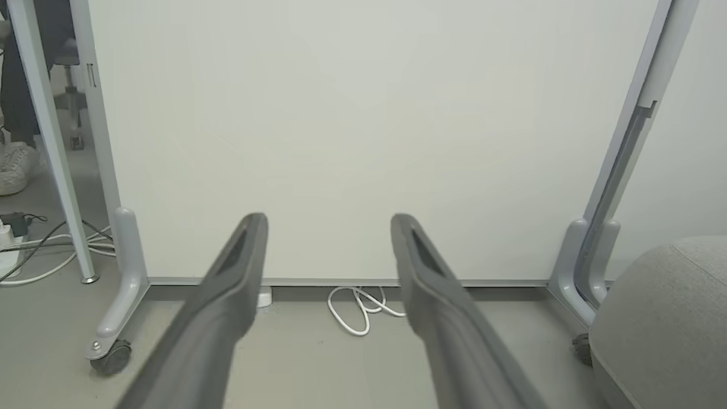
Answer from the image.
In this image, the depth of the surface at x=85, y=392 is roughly 24 in.
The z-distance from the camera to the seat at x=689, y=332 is 19 in.
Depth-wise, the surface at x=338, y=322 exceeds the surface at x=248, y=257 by 29 in.
